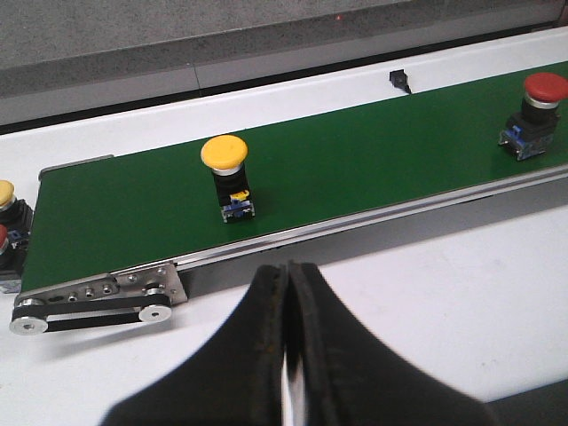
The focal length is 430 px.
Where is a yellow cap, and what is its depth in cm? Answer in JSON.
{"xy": [224, 151], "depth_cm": 34.8}
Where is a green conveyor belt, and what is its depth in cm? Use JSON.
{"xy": [117, 213], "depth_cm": 41.5}
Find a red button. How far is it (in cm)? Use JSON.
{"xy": [545, 86], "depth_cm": 38.0}
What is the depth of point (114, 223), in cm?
40.7
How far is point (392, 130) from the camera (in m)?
0.462
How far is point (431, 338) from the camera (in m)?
0.385
